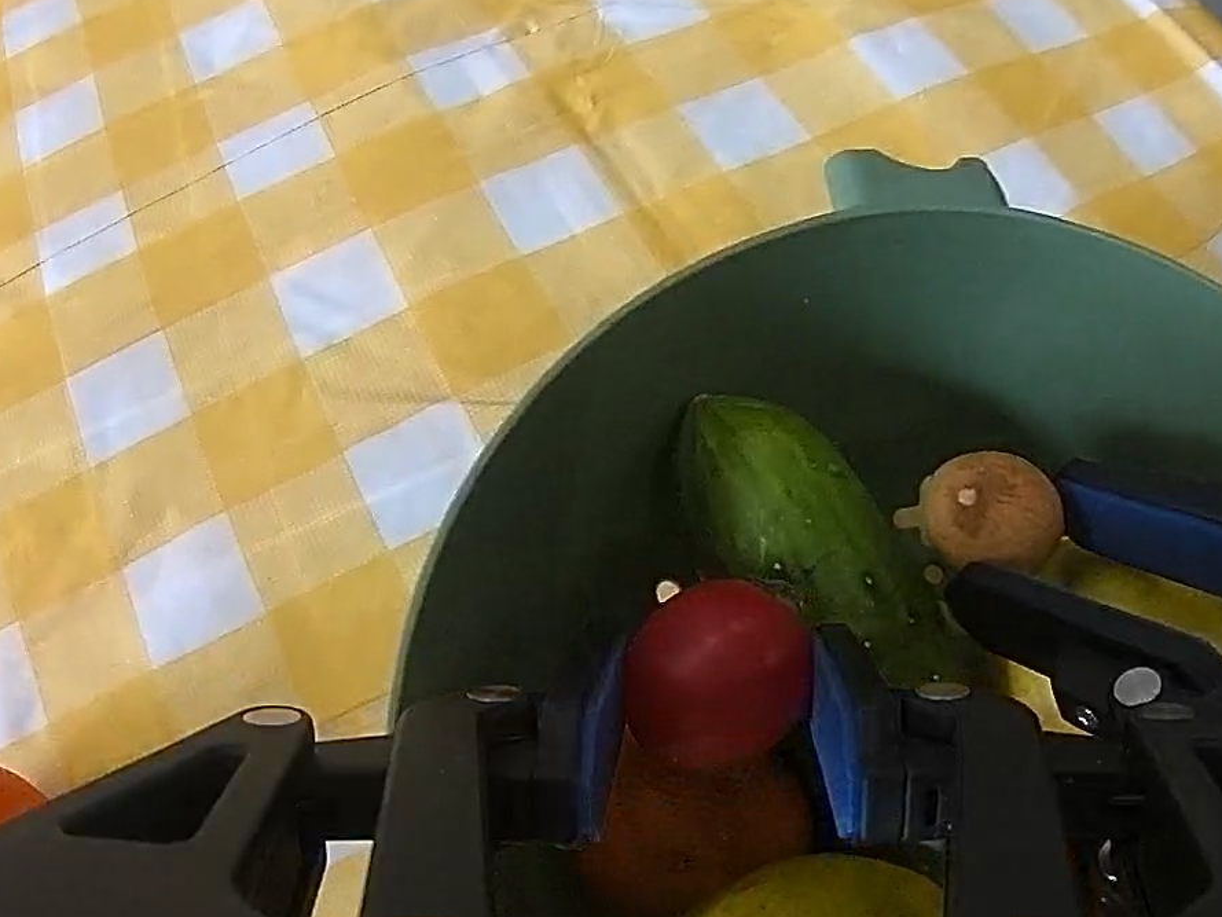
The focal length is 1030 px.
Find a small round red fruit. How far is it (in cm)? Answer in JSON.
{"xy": [718, 689], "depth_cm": 14.2}
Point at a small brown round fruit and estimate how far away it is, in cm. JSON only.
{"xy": [990, 510], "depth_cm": 17.5}
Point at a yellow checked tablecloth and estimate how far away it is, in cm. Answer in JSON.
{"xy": [312, 109], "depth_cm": 27.8}
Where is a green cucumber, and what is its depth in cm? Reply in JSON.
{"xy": [791, 535], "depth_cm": 18.0}
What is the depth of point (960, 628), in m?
0.186
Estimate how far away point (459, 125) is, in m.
0.280
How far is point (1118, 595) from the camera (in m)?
0.181
